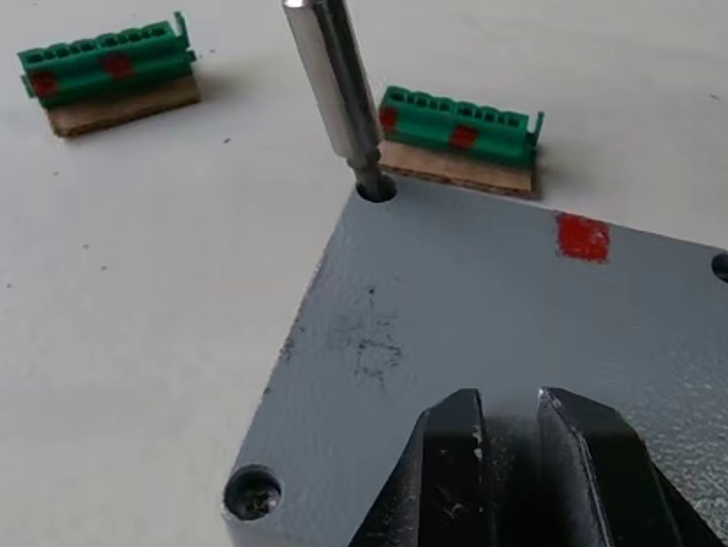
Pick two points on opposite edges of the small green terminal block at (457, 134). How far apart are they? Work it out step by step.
Real size: about 1.5 cm
Endpoints: (454, 152), (463, 104)
Apparent size = sqrt((463 - 454)^2 + (152 - 104)^2) = 49 px
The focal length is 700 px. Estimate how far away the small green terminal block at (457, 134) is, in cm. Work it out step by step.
Distance = focal length * real size / apparent size = 700 * 1.5 / 49 = 21.4 cm
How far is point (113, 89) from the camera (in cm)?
20.8
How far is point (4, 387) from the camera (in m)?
0.161
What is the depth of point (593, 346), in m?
0.111
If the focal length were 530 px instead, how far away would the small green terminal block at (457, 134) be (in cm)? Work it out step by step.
Distance = focal length * real size / apparent size = 530 * 1.5 / 49 = 16.2 cm
